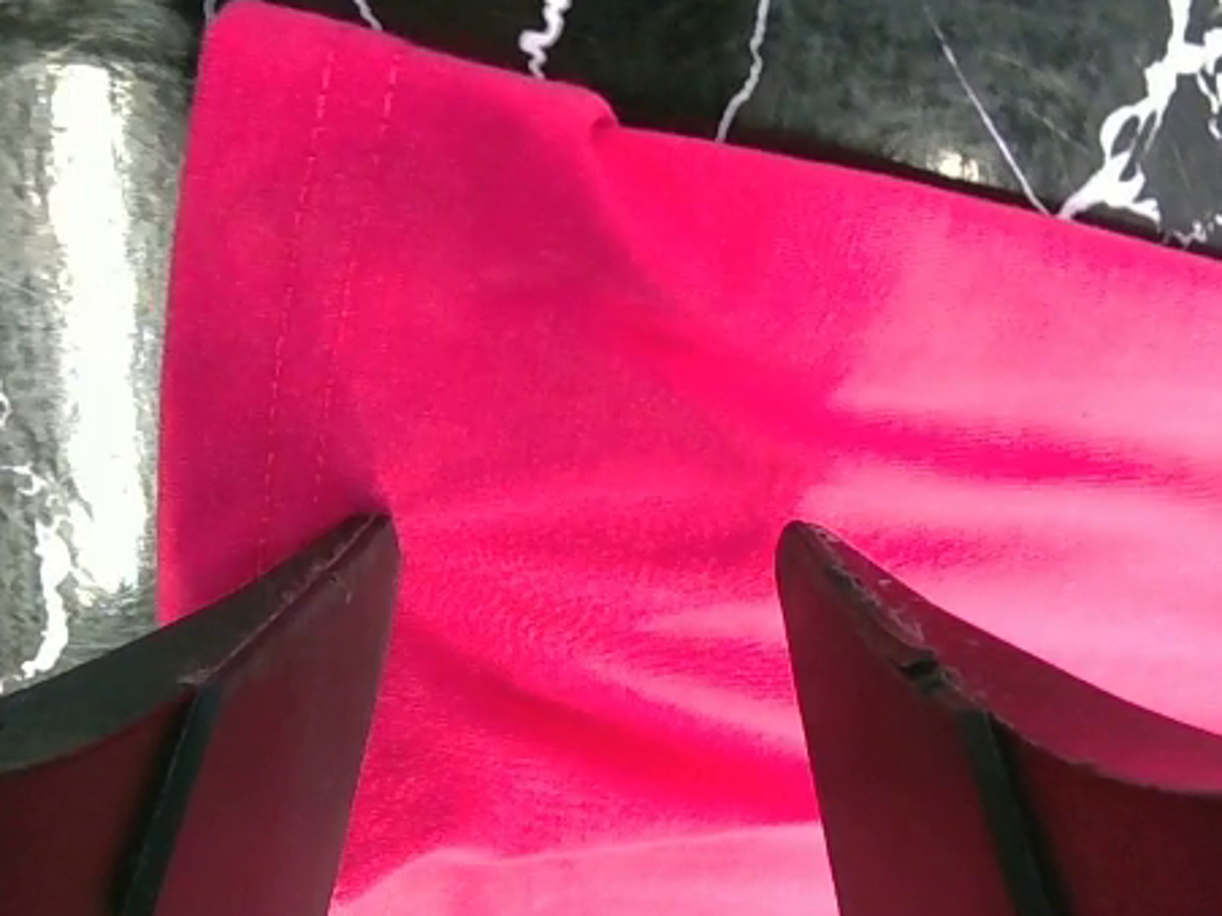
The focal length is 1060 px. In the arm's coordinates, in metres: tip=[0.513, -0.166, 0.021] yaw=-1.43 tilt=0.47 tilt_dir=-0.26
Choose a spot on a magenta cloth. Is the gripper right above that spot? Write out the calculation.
Magenta cloth: at (508, 318)
Going straight down, the gripper lands at: (577, 542)
Offset right in the image ≈ -0.009 m
Offset up in the image ≈ 0.033 m
Image right, in the arm's axes = (cos(yaw), sin(yaw)) = (cos(-1.43), sin(-1.43)) = (0.140, -0.990)
Image up, in the arm's axes = (-sin(yaw), cos(yaw)) = (0.990, 0.140)
Move = offset right × image right + offset up × image up = -0.009 × (0.140, -0.990) + 0.033 × (0.990, 0.140) = (0.031, 0.014) m
Goal = tip + move = (0.513, -0.166) + (0.031, 0.014) = (0.544, -0.152) m
Length of the move = √(0.031² + 0.014²) = 0.034 m
Lined up (within 0.02 m)? 0.034 ≥ 0.02, so no
